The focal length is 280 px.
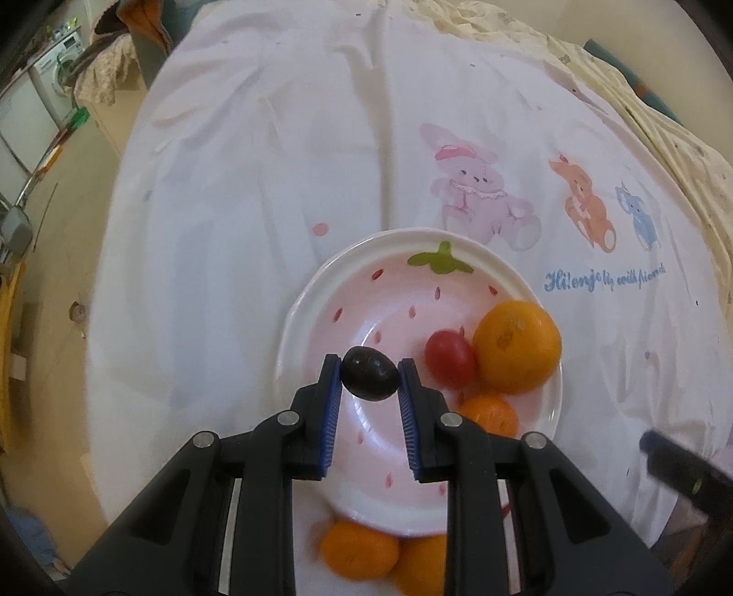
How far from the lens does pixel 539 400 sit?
0.168m

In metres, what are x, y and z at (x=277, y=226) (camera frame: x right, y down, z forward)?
(-0.062, -0.046, 0.182)

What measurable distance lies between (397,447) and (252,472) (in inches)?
4.88

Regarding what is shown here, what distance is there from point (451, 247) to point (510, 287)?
0.055 metres

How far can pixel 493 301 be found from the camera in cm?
19.6

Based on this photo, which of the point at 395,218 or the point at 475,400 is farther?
the point at 395,218

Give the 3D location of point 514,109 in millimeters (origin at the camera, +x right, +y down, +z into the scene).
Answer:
(211, -267, 303)

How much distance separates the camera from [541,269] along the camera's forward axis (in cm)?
21.4

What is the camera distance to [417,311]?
0.192m

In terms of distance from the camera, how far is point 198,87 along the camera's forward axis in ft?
0.653

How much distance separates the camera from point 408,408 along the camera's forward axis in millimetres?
86

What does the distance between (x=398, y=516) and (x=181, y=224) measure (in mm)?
223

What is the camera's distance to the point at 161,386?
0.385ft

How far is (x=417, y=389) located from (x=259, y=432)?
54 millimetres

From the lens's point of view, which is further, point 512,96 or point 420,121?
point 512,96

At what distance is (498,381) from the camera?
0.155 meters

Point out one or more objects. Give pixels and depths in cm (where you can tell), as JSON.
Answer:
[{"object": "washing machine", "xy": [54, 74]}, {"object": "pink strawberry plate", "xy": [321, 294], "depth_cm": 16.3}, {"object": "small tangerine", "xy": [489, 414], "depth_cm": 14.4}, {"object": "red cherry tomato", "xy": [450, 360], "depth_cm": 16.1}, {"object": "dark grape", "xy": [370, 374], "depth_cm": 10.7}, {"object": "table", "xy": [229, 206], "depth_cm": 17.7}]

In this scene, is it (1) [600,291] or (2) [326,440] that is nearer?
(2) [326,440]
